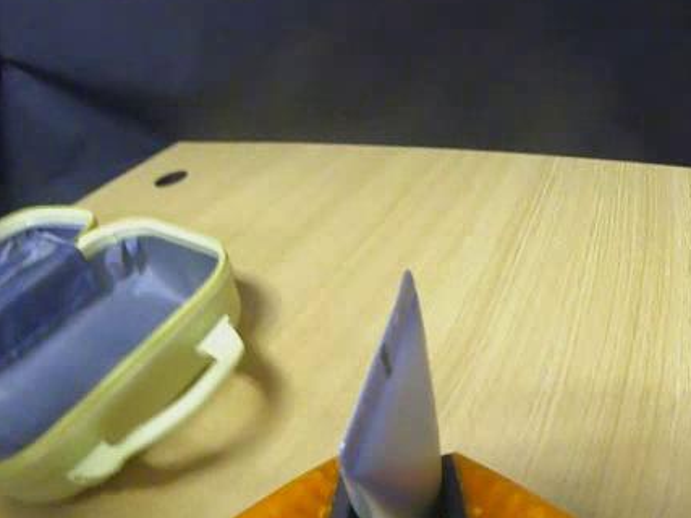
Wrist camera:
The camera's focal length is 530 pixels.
The distance between the lens and the surface at (275, 185) is 25.4 inches.
The surface at (246, 387) lies at a distance from the surface at (667, 165) of about 19.5 inches.
The distance from the camera to the surface at (351, 128) exceeds that to the surface at (415, 449) by 21.7 inches.
The surface at (568, 306) lies at a distance from the surface at (54, 115) of about 39.7 inches.
Going straight from the surface at (351, 128) to the surface at (275, 185) covers 5.2 inches.
